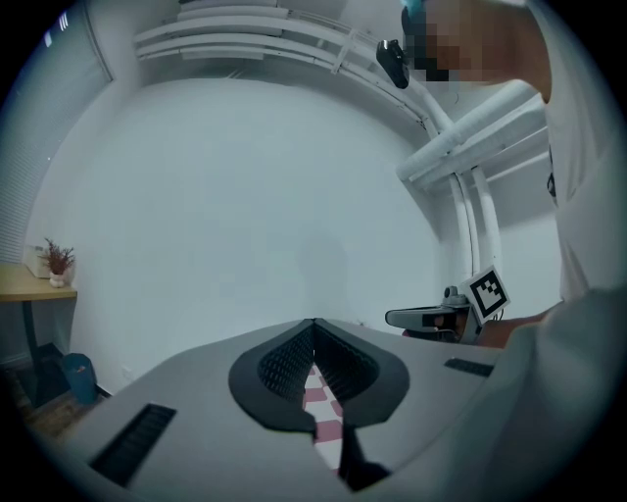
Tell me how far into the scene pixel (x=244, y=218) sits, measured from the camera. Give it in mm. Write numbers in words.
Six hundred thirty-nine millimetres.
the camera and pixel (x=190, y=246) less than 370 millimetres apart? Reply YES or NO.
NO.
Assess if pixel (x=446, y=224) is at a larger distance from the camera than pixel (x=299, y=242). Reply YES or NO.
YES.
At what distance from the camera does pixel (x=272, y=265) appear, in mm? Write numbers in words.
Six hundred forty-eight millimetres.
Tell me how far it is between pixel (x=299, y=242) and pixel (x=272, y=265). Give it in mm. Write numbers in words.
One hundred sixty-three millimetres.
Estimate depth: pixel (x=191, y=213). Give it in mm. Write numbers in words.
Five hundred sixty-four millimetres.
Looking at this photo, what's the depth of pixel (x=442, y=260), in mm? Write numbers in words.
One thousand seventy-five millimetres.
